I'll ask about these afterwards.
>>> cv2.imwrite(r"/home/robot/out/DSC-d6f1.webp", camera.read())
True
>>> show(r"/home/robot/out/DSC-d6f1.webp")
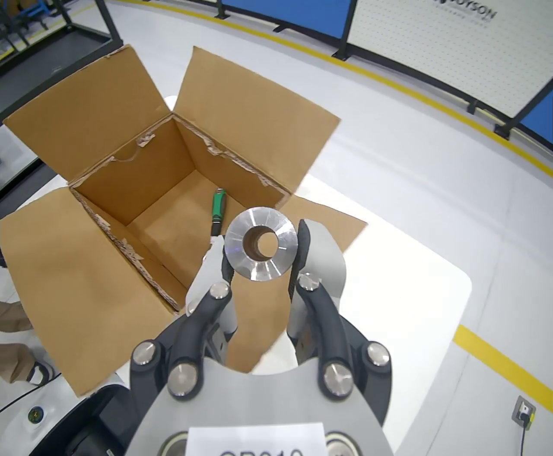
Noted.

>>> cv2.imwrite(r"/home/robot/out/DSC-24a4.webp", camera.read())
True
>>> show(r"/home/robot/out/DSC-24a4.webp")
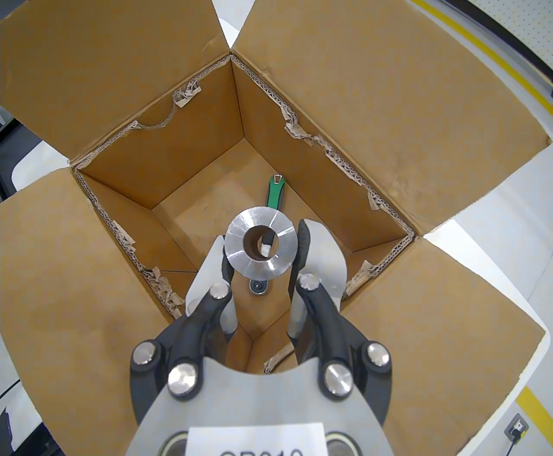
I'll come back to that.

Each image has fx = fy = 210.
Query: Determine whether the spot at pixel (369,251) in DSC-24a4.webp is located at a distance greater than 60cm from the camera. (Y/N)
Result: N.
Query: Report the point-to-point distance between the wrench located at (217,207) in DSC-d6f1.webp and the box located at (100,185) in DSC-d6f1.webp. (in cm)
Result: 22cm.
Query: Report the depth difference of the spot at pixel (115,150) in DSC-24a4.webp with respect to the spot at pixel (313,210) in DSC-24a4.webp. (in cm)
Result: -12cm.
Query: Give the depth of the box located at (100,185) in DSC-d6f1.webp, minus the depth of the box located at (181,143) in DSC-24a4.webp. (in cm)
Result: 7cm.
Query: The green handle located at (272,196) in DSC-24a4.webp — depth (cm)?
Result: 34cm.
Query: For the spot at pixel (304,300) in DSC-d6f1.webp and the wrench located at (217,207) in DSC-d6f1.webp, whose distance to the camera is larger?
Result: The wrench located at (217,207) in DSC-d6f1.webp.
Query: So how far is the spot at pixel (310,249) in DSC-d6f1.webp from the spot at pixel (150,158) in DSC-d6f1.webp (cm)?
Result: 45cm.
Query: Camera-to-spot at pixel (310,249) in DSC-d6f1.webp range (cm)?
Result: 10cm.
